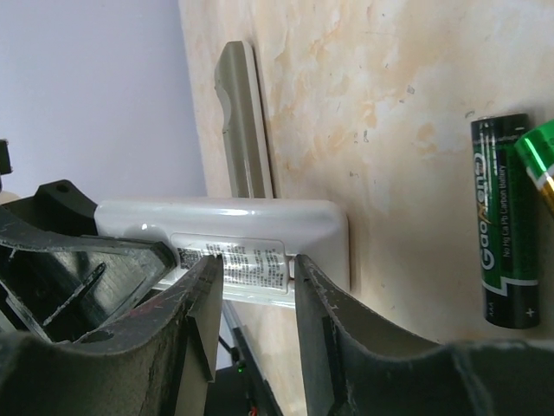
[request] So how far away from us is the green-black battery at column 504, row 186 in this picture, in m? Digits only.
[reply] 0.071
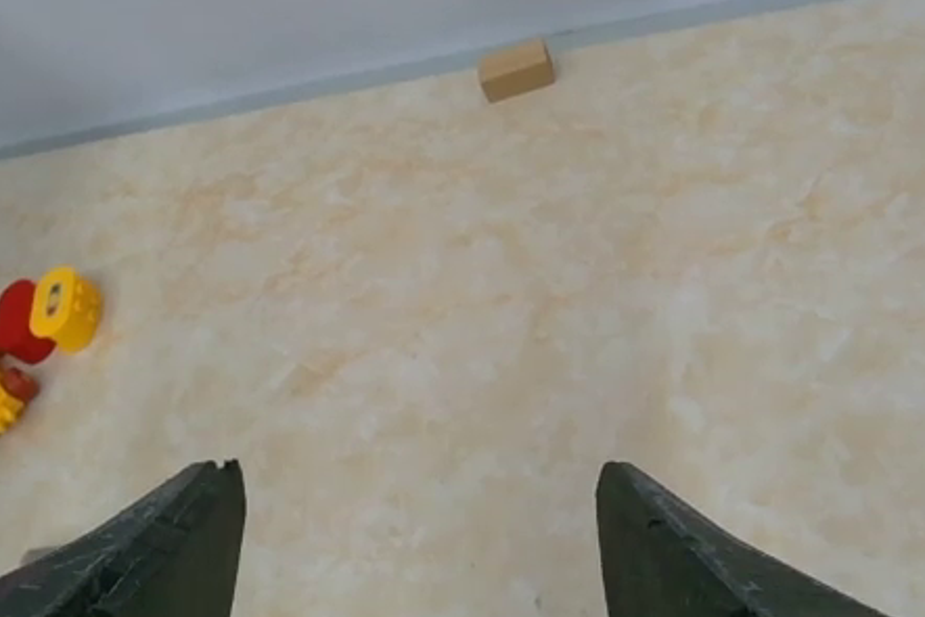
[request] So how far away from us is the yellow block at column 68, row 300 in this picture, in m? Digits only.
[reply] 0.695
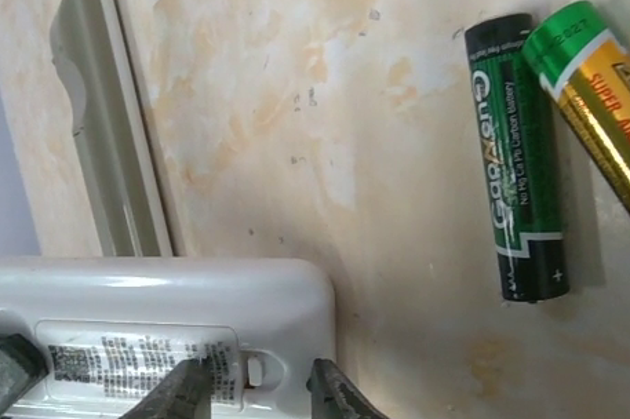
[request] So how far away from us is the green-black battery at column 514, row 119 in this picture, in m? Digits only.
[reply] 0.087
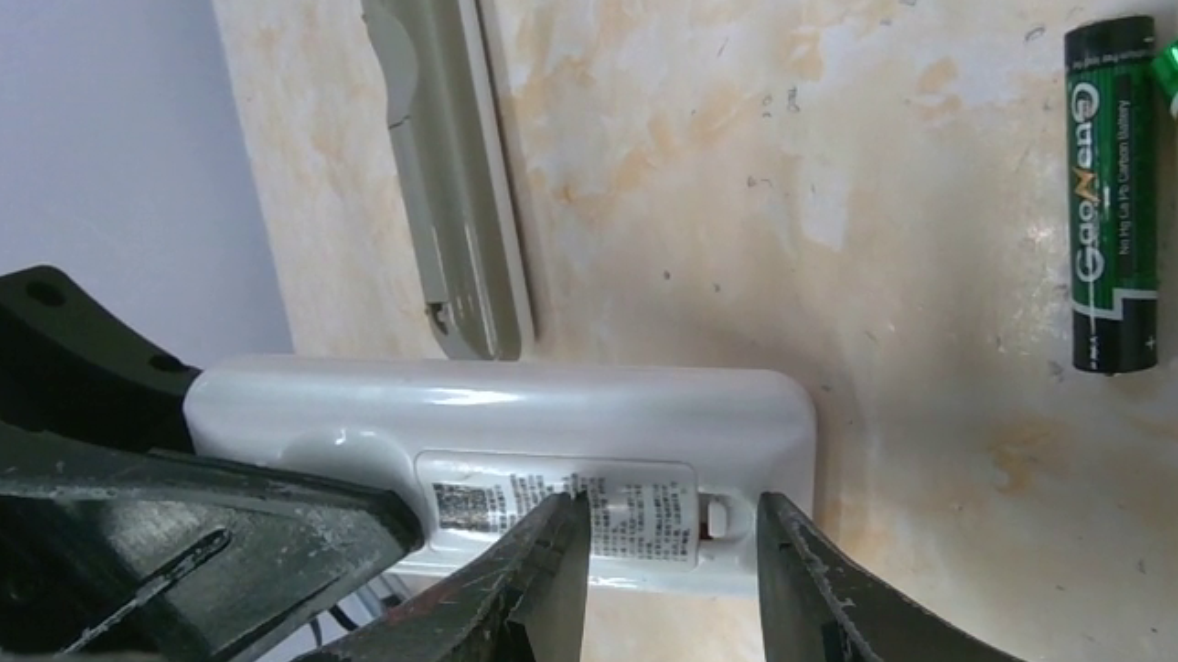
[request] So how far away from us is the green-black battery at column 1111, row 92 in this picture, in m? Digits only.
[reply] 0.092
